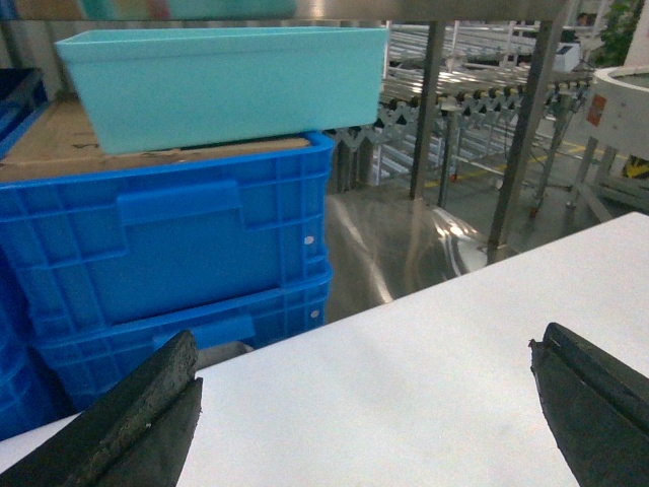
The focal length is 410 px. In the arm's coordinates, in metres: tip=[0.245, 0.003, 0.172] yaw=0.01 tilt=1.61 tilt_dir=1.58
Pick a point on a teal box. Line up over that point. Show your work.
Teal box: at (223, 81)
Where the gripper would land: below the picture
Gap right in the picture ~ -0.124 m
Gap up in the picture ~ 0.393 m
Picture right, in the arm's axes = (cos(yaw), sin(yaw)) = (cos(0.01), sin(0.01)) = (1.000, 0.010)
Picture up, in the arm's axes = (-sin(yaw), cos(yaw)) = (-0.010, 1.000)
Move = gap right * picture right + gap up * picture up = -0.124 * (1.000, 0.010) + 0.393 * (-0.010, 1.000) = (-0.128, 0.392) m
New position = tip + move = (0.245, 0.003) + (-0.128, 0.392) = (0.117, 0.395) m
Length of the move = sqrt((-0.128)**2 + 0.392**2) = 0.412 m
Lined up to begin with (within 0.02 m)? 0.412 >= 0.02, so no
